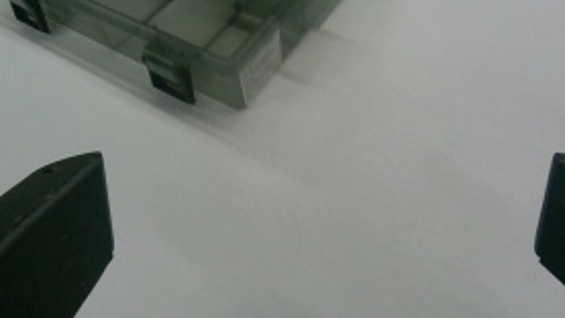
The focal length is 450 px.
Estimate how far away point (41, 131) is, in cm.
23.7
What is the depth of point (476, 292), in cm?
17.7
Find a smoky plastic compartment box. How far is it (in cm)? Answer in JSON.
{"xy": [211, 41], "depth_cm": 22.6}
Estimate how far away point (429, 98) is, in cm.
23.0
